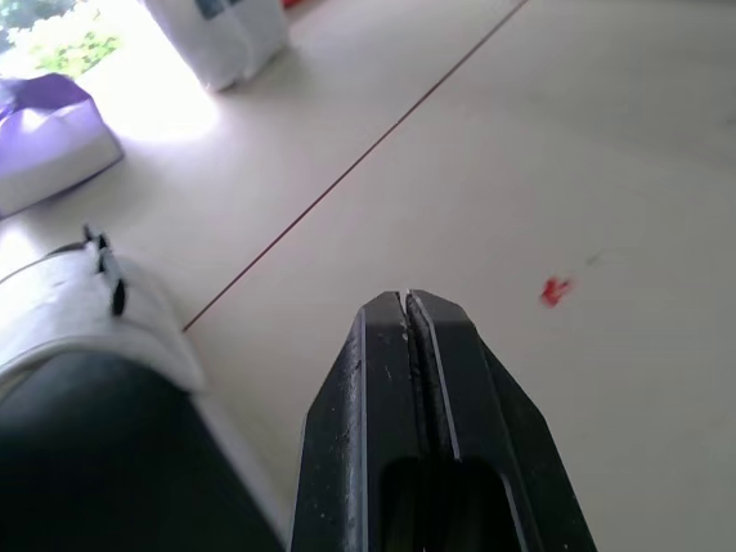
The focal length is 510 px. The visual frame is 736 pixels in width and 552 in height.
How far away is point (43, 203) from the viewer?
0.393m

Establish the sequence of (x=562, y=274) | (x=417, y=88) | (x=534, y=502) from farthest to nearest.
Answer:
1. (x=417, y=88)
2. (x=562, y=274)
3. (x=534, y=502)

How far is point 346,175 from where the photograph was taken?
0.919 feet

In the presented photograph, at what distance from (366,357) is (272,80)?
1.181ft

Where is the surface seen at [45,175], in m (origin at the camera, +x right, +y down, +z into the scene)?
(-0.242, -0.075, 0.366)

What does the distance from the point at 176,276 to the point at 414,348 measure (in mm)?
233

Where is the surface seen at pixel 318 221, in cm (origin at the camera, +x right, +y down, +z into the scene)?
(-2.6, -2.9, 26.7)

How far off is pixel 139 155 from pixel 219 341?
224 mm

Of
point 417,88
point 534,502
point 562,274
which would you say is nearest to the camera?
point 534,502

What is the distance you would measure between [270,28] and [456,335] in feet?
1.275

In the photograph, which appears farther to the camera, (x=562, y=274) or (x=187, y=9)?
(x=187, y=9)

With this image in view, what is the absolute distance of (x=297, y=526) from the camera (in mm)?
55

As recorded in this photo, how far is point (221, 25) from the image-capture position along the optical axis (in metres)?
0.366

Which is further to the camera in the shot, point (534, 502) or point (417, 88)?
point (417, 88)

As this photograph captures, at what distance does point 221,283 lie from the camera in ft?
0.865

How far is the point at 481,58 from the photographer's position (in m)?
0.305

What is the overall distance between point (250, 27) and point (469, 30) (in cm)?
16.8

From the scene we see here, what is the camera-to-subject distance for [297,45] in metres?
0.402

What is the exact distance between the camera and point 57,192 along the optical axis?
38.2 cm

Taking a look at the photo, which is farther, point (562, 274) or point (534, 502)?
point (562, 274)

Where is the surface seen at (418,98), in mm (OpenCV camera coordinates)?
(31, -108, 302)

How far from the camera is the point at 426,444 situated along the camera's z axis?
0.062 meters

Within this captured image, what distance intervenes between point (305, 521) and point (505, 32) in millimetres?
329
